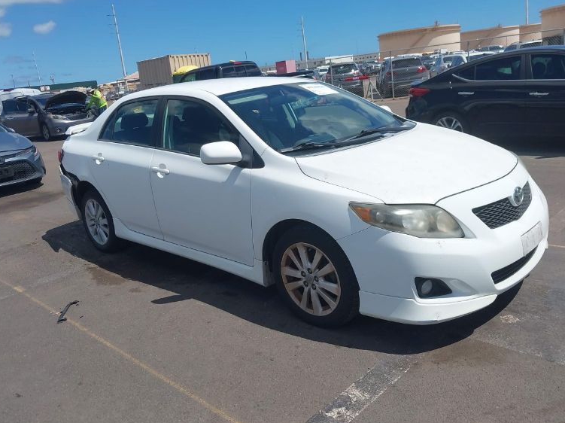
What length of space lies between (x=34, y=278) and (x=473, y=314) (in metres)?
3.96

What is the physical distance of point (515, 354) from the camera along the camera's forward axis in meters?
3.29

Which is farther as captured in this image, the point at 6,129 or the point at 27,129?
the point at 27,129

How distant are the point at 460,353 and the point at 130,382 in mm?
1979

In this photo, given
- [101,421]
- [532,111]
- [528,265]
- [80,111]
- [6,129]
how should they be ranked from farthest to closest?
[80,111], [6,129], [532,111], [528,265], [101,421]

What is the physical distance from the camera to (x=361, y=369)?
3.29 metres

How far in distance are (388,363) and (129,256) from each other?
10.6 ft

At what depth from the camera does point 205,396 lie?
10.5 ft

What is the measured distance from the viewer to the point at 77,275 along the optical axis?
5.33m

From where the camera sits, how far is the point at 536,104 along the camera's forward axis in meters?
8.11

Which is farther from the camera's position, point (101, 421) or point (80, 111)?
point (80, 111)

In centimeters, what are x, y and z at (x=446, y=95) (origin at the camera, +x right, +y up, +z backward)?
(261, 185, -896)

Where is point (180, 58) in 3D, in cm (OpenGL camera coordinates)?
(-575, 860, -3161)

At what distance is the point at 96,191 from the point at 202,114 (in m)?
1.72

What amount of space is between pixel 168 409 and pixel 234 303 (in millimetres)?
1332

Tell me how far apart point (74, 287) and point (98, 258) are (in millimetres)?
736

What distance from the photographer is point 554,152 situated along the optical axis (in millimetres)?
8440

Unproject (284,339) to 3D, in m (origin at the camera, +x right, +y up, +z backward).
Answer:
(0.01, -0.84, -3.74)

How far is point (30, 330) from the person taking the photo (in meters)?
4.29

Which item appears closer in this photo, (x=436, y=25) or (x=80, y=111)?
(x=80, y=111)

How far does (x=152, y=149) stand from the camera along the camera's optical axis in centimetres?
482

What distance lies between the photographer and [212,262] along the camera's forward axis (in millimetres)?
4398

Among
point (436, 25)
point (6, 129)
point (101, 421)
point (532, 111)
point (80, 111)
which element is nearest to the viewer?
point (101, 421)
